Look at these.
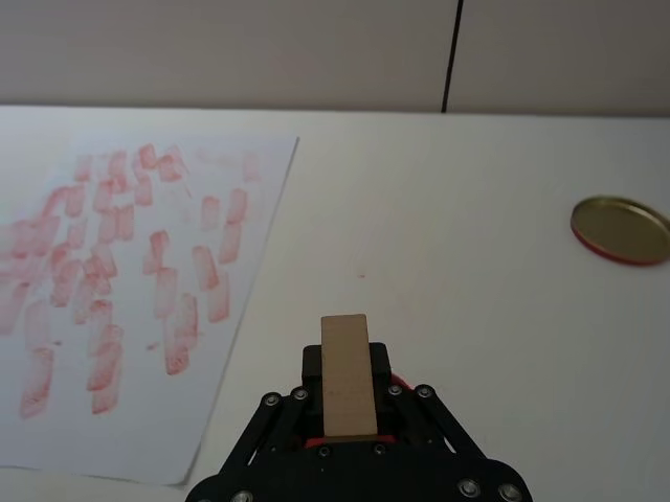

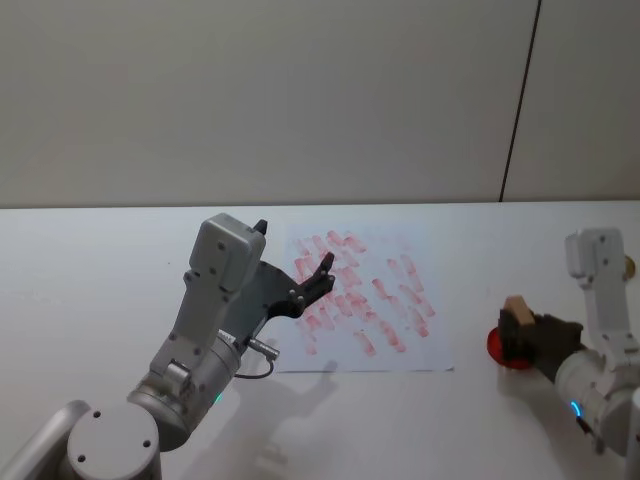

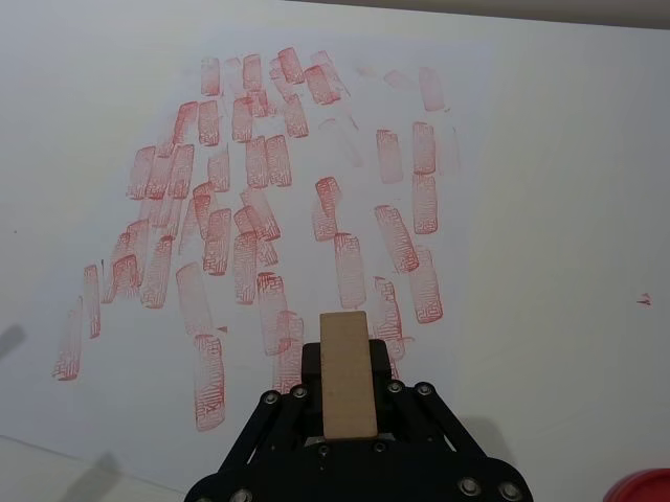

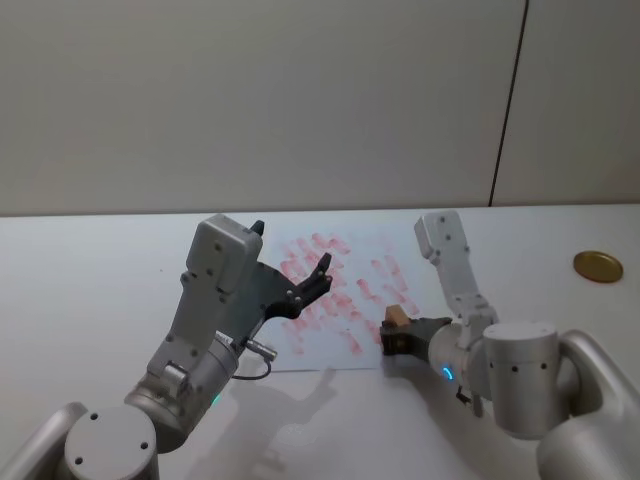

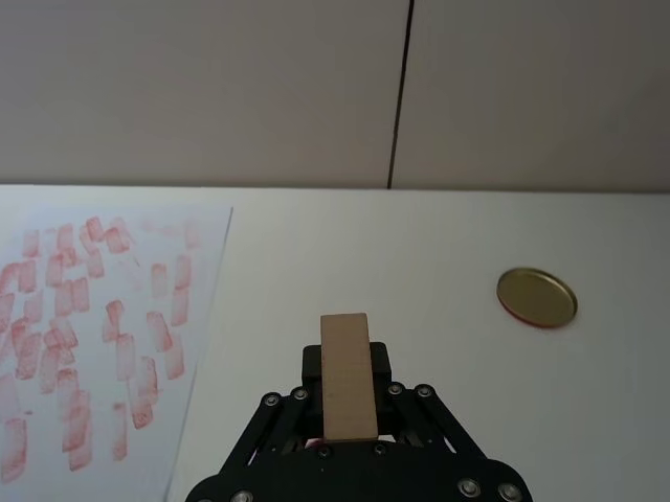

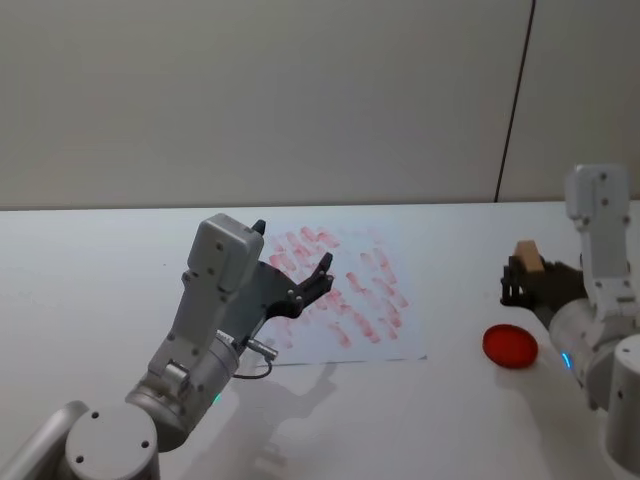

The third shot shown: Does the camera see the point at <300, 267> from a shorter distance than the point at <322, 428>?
Nope.
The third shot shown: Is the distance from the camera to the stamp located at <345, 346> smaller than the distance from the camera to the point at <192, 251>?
Yep.
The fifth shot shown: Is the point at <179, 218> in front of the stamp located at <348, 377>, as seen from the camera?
Nope.
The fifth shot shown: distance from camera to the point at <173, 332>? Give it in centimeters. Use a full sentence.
Along the camera's viewing axis, the point at <173, 332> is 32 cm out.
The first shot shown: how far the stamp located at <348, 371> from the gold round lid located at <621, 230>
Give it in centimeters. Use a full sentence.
The stamp located at <348, 371> and the gold round lid located at <621, 230> are 23 cm apart.
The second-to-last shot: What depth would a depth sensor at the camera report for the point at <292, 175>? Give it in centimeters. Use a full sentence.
The camera sees the point at <292, 175> at a depth of 43 cm.
